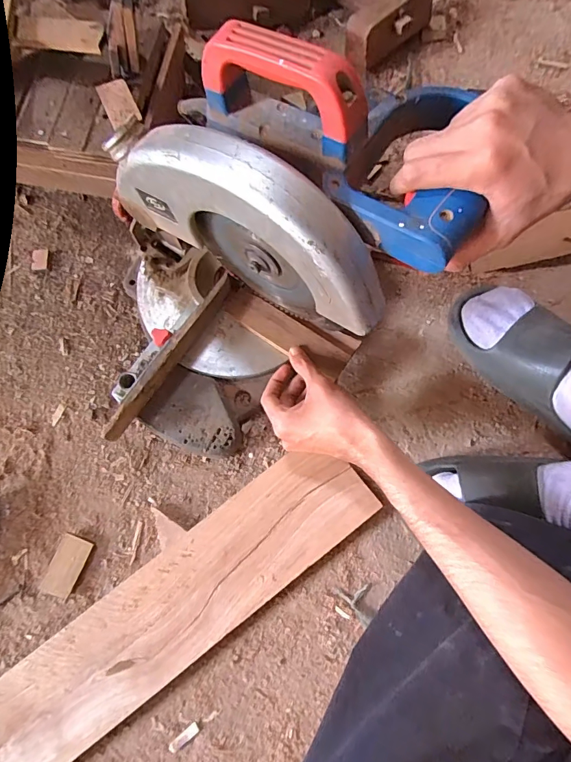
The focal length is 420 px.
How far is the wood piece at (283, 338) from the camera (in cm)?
47.2
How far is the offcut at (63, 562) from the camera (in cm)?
45.9
